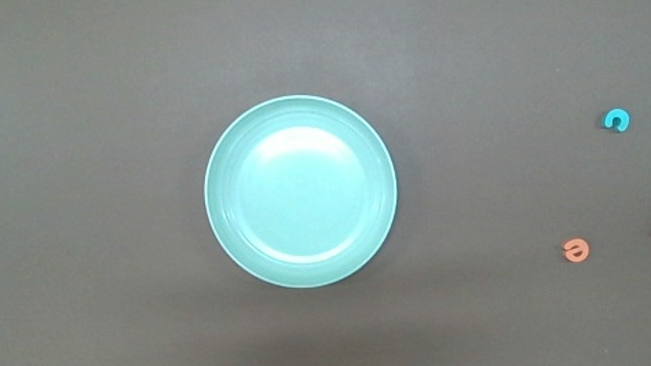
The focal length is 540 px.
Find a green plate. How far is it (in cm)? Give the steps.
Location: (300, 186)
Edges: (300, 95), (300, 286)
Size in the image = 286 - 95 = 191 px
Actual size: about 19.7 cm
Depth = focal length * actual size / size in the image = 540 * 19.7 / 191 = 55.7 cm
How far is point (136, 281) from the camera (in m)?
0.589
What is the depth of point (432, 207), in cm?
57.0
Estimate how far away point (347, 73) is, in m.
0.556
